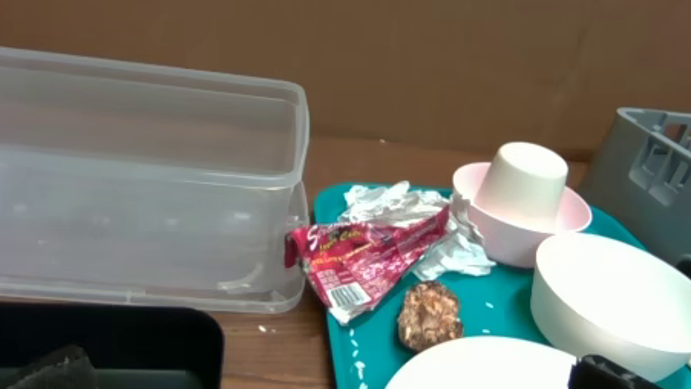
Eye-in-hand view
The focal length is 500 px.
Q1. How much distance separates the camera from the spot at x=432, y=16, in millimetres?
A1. 563 mm from the camera.

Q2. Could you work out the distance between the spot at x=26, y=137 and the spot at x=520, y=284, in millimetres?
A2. Roughly 442 mm.

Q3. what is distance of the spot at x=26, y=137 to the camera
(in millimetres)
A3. Around 431 mm.

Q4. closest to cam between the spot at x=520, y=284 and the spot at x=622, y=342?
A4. Going with the spot at x=622, y=342.

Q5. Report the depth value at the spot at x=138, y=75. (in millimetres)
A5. I'd estimate 412 mm.

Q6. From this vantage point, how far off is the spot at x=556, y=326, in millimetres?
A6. 331 mm from the camera.

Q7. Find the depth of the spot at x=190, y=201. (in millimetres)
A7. 298 mm.

